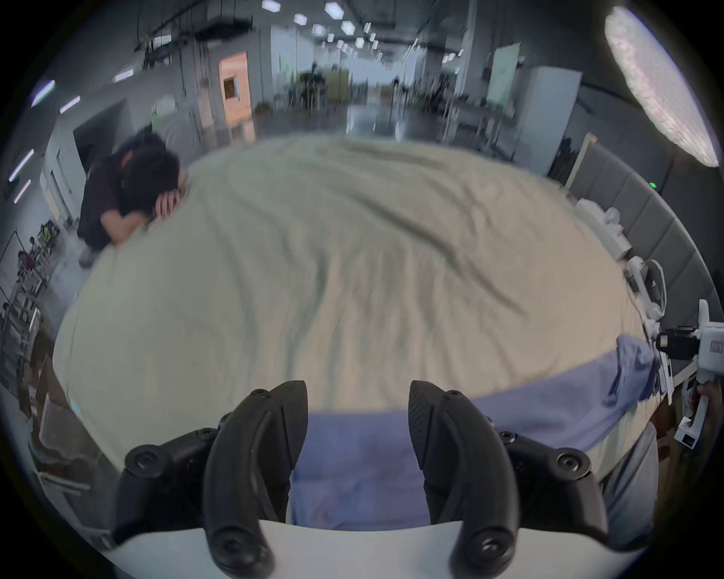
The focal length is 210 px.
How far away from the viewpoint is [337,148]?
61.8cm

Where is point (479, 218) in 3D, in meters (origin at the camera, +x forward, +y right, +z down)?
(0.398, 0.251, -0.153)

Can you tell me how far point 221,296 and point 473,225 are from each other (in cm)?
45.4

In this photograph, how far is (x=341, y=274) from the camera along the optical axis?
0.939 feet

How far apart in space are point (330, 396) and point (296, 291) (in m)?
0.136

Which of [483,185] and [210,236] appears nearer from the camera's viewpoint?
[210,236]

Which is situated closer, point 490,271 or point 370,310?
point 370,310

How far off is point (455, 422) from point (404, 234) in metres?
0.312

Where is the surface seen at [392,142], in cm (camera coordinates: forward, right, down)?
(70.8, 12.0, -58.3)

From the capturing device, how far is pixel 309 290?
26.9 centimetres

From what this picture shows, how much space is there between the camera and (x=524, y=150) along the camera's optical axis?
215.9 cm

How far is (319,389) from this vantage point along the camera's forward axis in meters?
0.198

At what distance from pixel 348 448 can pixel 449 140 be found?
3961 millimetres

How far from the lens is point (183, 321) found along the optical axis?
229 millimetres

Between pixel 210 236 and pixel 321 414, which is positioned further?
pixel 210 236

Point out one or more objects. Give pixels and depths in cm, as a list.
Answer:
- blue short-sleeved shirt [353,466]: 15.3 cm

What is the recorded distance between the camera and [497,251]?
0.339m

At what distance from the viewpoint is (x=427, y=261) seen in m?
0.309
